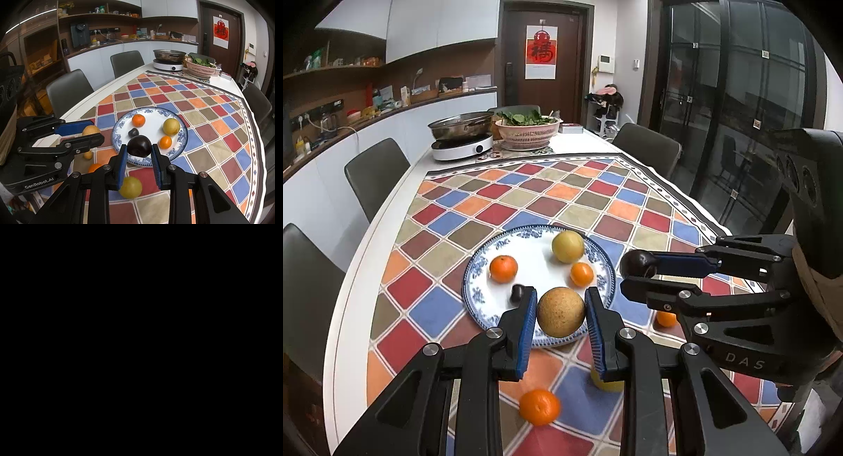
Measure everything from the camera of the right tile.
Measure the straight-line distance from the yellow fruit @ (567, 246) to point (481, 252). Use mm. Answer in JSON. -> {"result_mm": 138}
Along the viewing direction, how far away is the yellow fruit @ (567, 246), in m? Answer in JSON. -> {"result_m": 0.306}
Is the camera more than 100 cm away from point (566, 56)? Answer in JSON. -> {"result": true}
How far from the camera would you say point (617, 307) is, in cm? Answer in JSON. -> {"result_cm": 27.4}
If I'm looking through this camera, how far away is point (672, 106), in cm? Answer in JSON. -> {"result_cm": 140.4}
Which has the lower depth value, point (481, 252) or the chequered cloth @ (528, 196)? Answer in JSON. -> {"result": "point (481, 252)"}
